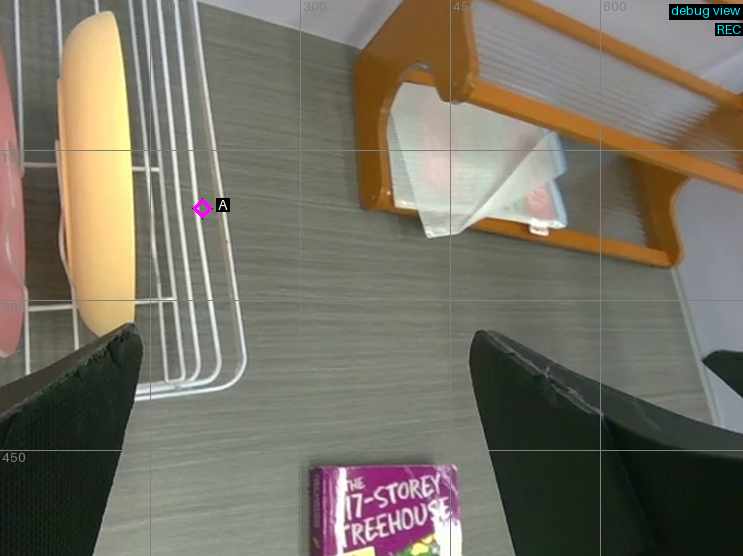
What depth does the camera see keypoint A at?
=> 480 millimeters
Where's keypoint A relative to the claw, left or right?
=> left
